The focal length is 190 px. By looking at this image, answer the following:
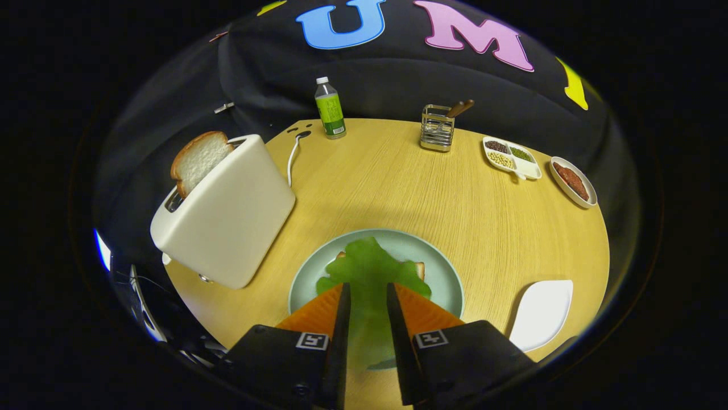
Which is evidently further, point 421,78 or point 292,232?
point 421,78

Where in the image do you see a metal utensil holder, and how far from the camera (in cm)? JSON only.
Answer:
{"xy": [438, 128], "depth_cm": 37.2}

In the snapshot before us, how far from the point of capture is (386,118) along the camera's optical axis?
0.590 m

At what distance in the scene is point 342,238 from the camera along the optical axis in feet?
0.750

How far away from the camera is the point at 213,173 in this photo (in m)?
0.154

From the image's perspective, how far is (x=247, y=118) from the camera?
65.1 cm

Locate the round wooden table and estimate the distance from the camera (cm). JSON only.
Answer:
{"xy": [398, 182], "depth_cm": 34.2}

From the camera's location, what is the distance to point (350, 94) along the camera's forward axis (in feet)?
1.766

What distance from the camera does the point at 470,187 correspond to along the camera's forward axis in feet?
1.039

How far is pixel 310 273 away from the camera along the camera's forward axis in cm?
21.4

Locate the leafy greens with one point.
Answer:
[369,267]

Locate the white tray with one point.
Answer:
(543, 313)

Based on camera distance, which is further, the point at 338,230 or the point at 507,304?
the point at 338,230

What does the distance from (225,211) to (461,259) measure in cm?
31.3

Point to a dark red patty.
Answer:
(571, 181)

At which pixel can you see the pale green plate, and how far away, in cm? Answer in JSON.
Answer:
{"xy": [438, 256], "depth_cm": 20.9}

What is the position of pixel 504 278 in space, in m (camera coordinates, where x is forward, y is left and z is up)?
(0.193, -0.188, -0.105)

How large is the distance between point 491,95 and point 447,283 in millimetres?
617

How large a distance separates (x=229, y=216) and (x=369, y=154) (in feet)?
1.106

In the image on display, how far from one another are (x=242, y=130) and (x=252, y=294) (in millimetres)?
893

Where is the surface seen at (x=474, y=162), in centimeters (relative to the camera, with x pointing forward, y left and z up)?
(37.2, -24.5, 13.5)

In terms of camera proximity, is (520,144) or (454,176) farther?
(520,144)

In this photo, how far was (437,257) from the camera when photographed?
0.210 meters
